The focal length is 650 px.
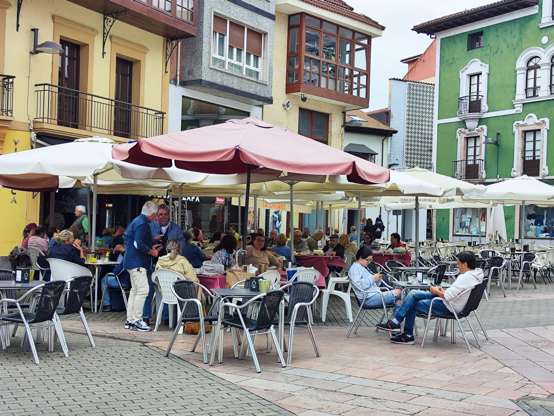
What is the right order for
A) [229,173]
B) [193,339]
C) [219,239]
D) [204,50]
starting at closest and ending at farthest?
[193,339] → [229,173] → [219,239] → [204,50]

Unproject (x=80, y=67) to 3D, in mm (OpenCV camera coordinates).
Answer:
(-5731, -4097, 19078)

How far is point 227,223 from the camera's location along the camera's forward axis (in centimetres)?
2506

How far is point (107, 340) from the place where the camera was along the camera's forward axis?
8.61 metres

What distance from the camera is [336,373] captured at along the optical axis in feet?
23.1

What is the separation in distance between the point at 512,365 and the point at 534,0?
29.9 metres

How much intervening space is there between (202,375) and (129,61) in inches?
631

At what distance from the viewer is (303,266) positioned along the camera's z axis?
13.3 meters

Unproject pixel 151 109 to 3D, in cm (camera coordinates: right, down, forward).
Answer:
(-387, -302, 2009)

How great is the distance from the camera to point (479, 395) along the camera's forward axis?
6.28m

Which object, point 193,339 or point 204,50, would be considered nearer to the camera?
point 193,339

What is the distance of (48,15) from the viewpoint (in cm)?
1764

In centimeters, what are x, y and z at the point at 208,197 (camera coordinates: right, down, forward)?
(-245, -39, 2323)

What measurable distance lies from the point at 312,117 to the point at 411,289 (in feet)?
60.4

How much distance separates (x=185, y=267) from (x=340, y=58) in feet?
65.8

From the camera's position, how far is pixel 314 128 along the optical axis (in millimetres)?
28141

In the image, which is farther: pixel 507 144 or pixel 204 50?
pixel 507 144

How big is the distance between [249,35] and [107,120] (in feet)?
24.5

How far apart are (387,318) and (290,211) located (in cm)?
302

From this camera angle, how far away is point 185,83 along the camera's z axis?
71.9 feet

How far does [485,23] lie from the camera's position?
35.8 metres

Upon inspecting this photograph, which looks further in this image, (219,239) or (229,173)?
(219,239)

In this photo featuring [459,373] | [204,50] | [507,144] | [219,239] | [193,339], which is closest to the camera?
[459,373]
